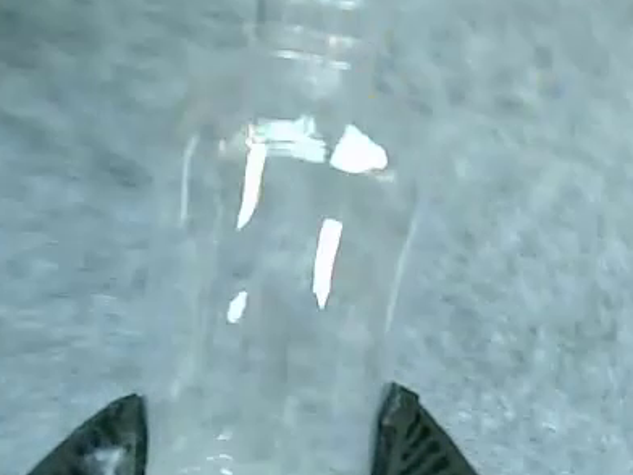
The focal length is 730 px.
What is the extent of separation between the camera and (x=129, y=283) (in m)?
0.20

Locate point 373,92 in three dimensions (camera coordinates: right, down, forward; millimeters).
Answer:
(16, -41, 212)

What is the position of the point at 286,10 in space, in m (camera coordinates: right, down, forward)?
(-0.008, -0.062, 0.204)

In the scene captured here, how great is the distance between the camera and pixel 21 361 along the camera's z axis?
7.61 inches

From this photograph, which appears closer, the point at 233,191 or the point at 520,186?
the point at 233,191

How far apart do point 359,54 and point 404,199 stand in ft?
0.14

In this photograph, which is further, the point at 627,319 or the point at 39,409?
the point at 627,319

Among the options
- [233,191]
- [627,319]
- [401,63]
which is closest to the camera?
[233,191]

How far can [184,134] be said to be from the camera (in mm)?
198

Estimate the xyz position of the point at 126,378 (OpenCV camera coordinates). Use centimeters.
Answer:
(-5.3, 4.0, 20.1)

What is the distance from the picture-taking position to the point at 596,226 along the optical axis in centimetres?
23.2

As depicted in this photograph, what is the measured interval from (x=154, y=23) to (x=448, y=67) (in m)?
0.08

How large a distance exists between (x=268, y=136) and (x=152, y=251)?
0.05 metres

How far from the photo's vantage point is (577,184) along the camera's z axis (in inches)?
9.04

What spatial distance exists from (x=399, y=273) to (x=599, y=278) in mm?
66

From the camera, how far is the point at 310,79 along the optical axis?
20.4 centimetres

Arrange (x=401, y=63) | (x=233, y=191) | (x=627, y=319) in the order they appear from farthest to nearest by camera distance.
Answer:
(x=627, y=319)
(x=401, y=63)
(x=233, y=191)

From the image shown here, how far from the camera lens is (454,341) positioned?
0.734 feet

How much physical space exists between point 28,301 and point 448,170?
4.92 inches

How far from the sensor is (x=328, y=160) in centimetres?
19.3

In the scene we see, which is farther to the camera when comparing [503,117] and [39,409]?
[503,117]

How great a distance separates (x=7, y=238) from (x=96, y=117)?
0.130 ft

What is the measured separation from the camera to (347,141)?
202 mm
